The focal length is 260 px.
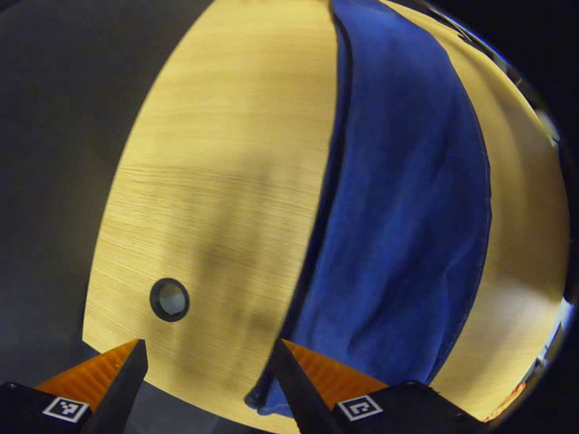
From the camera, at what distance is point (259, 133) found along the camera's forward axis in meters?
0.288

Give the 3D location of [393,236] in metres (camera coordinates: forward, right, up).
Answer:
(0.240, 0.108, -0.019)

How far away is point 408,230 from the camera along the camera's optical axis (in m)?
0.240

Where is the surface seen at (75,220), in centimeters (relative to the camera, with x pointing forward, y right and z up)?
(27.0, -30.9, 0.4)

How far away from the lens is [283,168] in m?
0.274

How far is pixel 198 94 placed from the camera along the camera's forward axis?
12.55 inches

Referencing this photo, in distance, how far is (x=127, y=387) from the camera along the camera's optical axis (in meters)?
0.074

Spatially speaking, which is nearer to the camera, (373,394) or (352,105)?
(373,394)

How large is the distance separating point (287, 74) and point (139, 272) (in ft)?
1.213

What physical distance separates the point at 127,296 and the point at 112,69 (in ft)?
1.336

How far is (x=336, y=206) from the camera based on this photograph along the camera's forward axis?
0.831 ft

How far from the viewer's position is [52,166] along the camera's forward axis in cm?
21.0

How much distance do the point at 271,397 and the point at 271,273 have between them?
15.6 centimetres

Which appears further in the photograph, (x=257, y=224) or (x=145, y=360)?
(x=257, y=224)

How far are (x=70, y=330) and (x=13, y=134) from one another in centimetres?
35.8

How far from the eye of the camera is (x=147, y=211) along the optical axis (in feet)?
0.930

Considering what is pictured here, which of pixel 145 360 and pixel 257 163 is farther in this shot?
pixel 257 163

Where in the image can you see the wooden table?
(215, 154)
